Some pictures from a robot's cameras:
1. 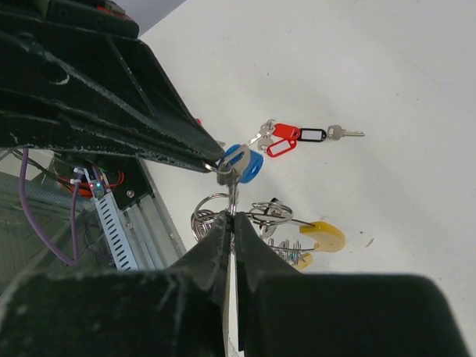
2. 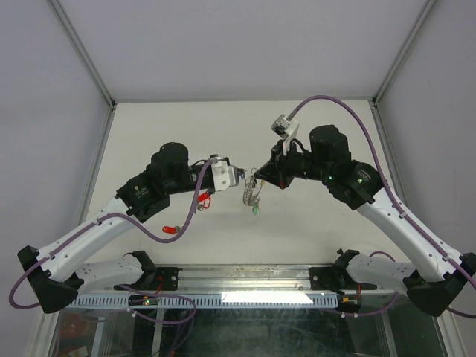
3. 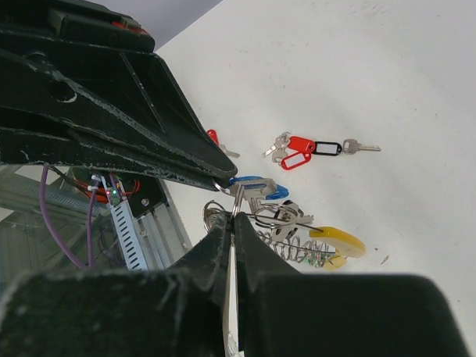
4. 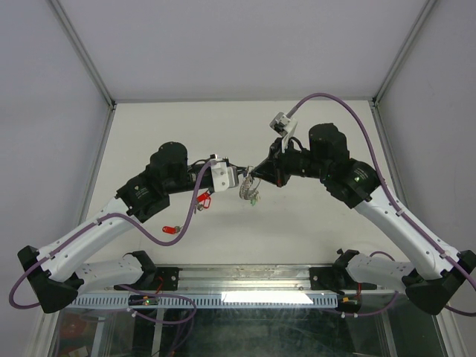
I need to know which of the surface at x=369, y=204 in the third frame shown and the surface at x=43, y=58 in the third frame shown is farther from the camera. surface at x=369, y=204 in the third frame shown
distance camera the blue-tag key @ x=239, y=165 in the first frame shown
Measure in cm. 16.3
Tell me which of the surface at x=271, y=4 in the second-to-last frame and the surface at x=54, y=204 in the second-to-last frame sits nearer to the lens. surface at x=271, y=4 in the second-to-last frame
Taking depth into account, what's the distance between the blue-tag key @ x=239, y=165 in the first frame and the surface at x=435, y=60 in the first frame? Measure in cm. 43.5
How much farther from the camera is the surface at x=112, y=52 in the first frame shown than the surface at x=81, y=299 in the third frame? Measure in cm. 11.5
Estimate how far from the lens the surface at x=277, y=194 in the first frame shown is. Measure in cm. 45.9
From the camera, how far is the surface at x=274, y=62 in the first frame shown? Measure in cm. 53.3
